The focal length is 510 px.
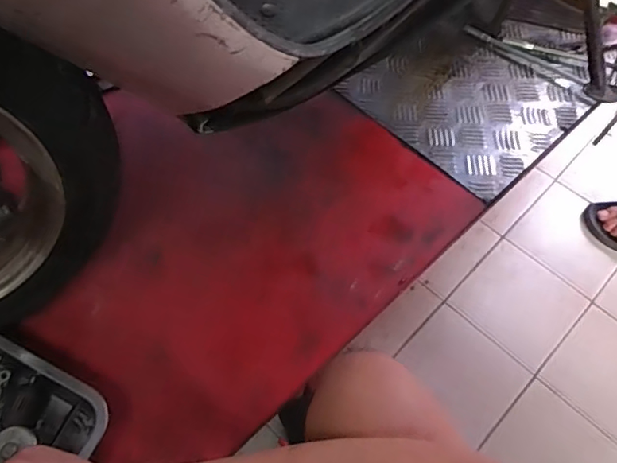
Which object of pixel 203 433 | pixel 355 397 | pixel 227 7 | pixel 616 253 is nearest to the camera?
pixel 227 7

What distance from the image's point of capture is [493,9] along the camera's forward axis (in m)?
0.876

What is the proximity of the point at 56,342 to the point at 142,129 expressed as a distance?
0.337 meters

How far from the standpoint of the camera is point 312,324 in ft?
2.088

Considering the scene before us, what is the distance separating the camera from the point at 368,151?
772 mm

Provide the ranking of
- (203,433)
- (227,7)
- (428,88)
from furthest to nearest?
(428,88) → (203,433) → (227,7)

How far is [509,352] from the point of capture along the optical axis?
37.73 inches

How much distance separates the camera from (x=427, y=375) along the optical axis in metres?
0.941

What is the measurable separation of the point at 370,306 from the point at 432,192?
0.199m

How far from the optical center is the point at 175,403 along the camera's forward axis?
1.915 ft

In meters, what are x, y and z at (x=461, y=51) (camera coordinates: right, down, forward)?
(0.256, -0.303, 0.874)

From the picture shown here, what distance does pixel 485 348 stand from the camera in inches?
37.83

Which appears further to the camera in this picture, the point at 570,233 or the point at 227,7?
the point at 570,233

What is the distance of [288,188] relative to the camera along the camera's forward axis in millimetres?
742

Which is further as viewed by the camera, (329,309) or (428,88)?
(428,88)

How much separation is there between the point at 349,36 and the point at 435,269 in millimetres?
679

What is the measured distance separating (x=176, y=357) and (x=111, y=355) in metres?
0.078

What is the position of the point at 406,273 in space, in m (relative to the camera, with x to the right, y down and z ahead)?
(0.127, 0.054, 0.671)

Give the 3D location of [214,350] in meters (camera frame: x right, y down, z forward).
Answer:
(-0.116, 0.146, 0.621)

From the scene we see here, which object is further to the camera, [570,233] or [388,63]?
[570,233]

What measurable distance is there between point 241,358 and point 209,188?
254 millimetres

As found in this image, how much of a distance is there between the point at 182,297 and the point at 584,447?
718 millimetres

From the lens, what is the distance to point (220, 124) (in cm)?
52.7
